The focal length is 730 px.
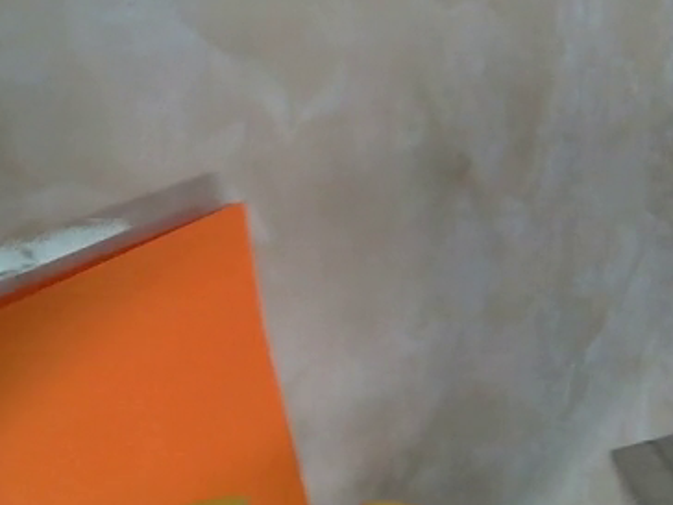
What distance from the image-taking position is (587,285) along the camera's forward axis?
28.6 centimetres

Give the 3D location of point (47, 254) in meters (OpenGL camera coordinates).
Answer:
(-0.048, 0.000, -0.118)

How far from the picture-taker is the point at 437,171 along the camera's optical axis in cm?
20.5

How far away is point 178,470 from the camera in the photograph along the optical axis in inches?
5.45

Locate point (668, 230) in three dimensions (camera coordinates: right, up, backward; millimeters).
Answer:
(160, 11, -359)

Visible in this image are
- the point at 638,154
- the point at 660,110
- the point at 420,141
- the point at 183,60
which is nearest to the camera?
the point at 183,60

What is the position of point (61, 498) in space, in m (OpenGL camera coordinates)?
(-0.046, -0.042, -0.120)

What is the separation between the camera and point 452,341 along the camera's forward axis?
8.38 inches

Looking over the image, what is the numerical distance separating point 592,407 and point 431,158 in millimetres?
147

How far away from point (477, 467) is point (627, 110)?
173 millimetres

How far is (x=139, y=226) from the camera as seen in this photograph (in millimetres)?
131

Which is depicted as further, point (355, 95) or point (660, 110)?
point (660, 110)

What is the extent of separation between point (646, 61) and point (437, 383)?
20.4cm

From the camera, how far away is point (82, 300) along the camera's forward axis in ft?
0.401

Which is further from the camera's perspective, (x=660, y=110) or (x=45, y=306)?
(x=660, y=110)

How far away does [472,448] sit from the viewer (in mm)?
223

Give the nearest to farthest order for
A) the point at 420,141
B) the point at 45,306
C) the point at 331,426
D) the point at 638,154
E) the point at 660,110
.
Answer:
the point at 45,306, the point at 331,426, the point at 420,141, the point at 638,154, the point at 660,110

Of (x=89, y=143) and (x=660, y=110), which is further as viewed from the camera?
(x=660, y=110)

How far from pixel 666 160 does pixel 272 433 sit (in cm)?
27.3

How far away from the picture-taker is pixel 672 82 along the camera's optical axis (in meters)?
0.358

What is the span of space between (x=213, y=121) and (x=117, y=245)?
33mm

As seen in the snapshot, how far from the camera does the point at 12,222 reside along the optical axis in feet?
0.371

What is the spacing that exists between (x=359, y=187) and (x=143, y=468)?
8.4 centimetres
